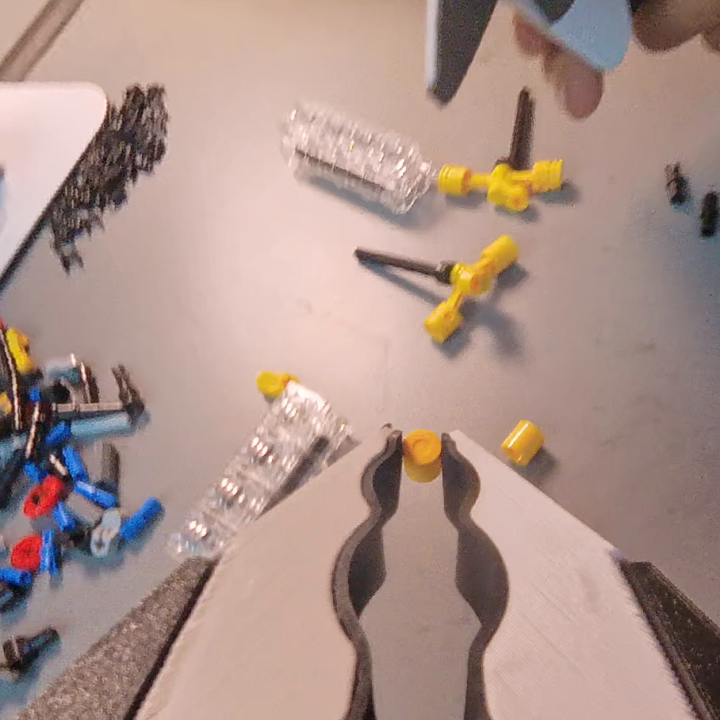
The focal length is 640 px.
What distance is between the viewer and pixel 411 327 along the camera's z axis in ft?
0.77

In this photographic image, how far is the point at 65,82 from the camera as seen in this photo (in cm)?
40.9

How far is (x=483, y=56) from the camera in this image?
0.31 metres

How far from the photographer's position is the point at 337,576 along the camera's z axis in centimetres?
8.9

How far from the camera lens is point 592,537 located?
0.09 metres

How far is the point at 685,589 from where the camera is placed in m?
0.15

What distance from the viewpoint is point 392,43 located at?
0.34 m

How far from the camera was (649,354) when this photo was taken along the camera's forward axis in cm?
19.7

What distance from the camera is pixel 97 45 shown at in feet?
1.39
